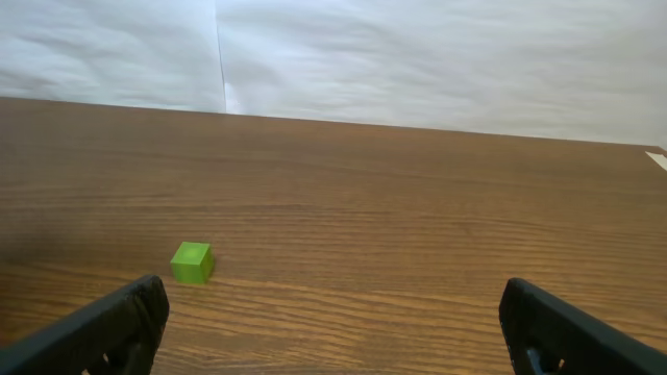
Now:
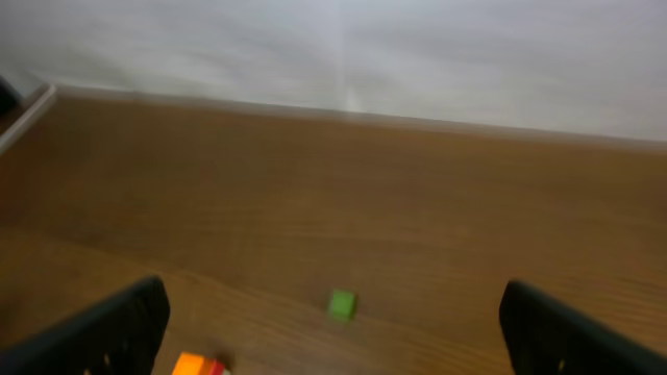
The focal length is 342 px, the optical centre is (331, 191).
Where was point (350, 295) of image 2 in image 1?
[204, 245]
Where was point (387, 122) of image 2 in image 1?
[266, 119]
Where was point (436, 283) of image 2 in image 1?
[317, 238]
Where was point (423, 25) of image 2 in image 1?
[295, 13]
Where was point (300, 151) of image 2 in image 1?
[165, 139]
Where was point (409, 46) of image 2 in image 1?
[283, 35]
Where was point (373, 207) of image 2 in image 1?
[246, 180]
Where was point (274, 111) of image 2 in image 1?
[140, 110]
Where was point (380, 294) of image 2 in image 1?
[249, 253]
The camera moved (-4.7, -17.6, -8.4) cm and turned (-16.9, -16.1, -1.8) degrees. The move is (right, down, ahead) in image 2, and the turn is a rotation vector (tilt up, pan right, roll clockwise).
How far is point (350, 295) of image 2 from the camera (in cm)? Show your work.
In image 1: (204, 245)
Lens distortion: small
With the camera's turn undone = (204, 245) rotated by (16.9, 16.1, 1.8) degrees = (306, 140)
Parallax in y = 140 - 295 = -155 px
Pixels from centre = 140 - 191 = -51 px
Depth = (focal length * move down - pixels from centre * move ahead) / parallax = (342 * (-17.6) - (-51) * (-8.4)) / (-155) = (-6019.2 - 428.4) / (-155) = -6447.6 / (-155) = 41.6 cm
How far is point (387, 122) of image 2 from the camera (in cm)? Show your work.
In image 1: (266, 119)
Lens distortion: small
With the camera's turn undone = (266, 119) rotated by (16.9, 16.1, 1.8) degrees = (366, 4)
Parallax in y = 4 - 122 = -118 px
Pixels from centre = 4 - 191 = -187 px
Depth = (focal length * move down - pixels from centre * move ahead) / parallax = (342 * (-17.6) - (-187) * (-8.4)) / (-118) = (-6019.2 - 1570.8) / (-118) = -7590 / (-118) = 64.3 cm
